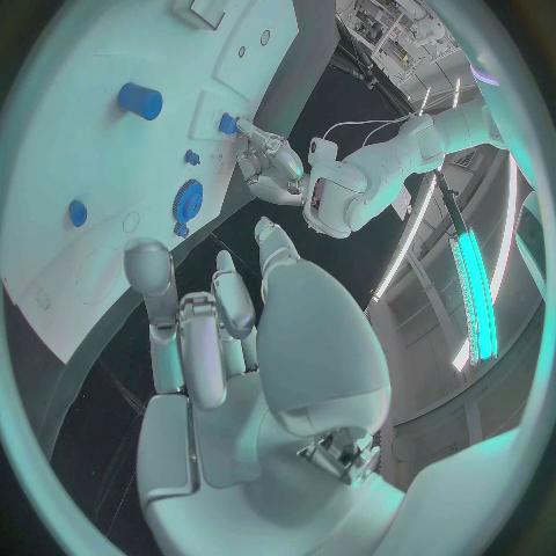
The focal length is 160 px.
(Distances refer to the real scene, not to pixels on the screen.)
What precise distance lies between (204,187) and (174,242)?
0.10 metres

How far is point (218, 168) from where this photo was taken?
0.843 feet

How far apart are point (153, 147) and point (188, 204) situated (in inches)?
3.76

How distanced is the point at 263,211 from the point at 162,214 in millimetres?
802

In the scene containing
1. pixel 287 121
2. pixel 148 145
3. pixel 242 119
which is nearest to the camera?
pixel 148 145

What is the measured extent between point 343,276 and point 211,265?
855 millimetres

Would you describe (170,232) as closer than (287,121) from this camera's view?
Yes

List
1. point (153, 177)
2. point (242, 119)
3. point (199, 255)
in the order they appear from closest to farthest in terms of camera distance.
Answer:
point (153, 177)
point (242, 119)
point (199, 255)

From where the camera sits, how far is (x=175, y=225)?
22.6 cm

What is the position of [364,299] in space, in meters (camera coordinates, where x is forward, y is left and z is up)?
(1.039, -0.684, -0.131)

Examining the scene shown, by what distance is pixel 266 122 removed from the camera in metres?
0.32

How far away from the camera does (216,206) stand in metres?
0.34

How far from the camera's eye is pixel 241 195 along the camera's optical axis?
478 millimetres

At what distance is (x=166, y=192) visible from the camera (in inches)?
6.61

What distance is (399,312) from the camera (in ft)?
7.72

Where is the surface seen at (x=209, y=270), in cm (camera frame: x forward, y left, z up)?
(84.9, 35.9, 3.2)

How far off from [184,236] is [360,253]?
1.05m

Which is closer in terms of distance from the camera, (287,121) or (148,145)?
(148,145)

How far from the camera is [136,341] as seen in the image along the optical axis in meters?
0.52

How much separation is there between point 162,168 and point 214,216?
22.7 cm

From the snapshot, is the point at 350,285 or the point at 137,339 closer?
the point at 137,339

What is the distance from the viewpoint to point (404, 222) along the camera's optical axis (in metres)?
0.89

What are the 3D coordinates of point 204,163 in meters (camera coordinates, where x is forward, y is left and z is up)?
(0.211, 0.108, 0.145)
